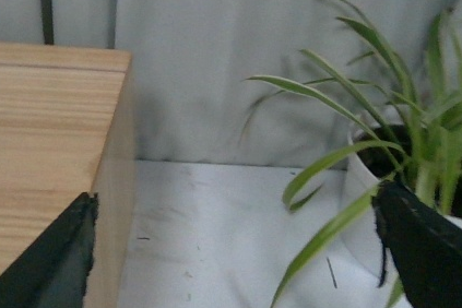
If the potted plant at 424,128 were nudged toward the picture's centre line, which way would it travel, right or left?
left
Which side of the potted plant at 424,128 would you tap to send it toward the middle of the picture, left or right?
right
